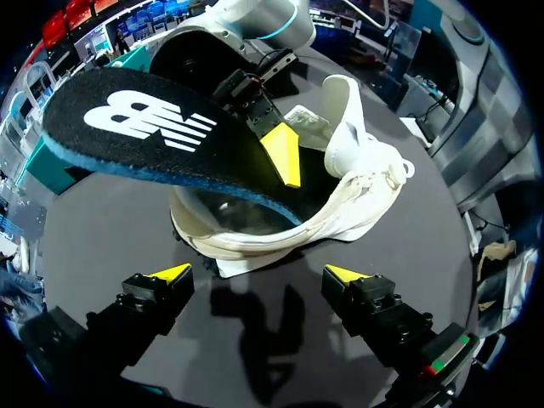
Prompt: Looking at this photo, is the point at <138, 310> farther from the camera than the point at <383, 121>? (Y/N)
Response: N

Prompt: Order the point at <308, 332> and the point at <196, 235> by distance to the camera: which is closest?
Response: point at <196, 235>

Prompt: Need to know how much deeper the point at <359, 67> is than the point at <328, 336>. [centimetres]
Response: 190

Prompt: For this image, determine the depth of the point at <281, 86>. [centimetres]
Response: 34

Prompt: Estimate the distance that separates the point at <196, 235> and the point at <328, 336>. [centimetres]
Response: 18

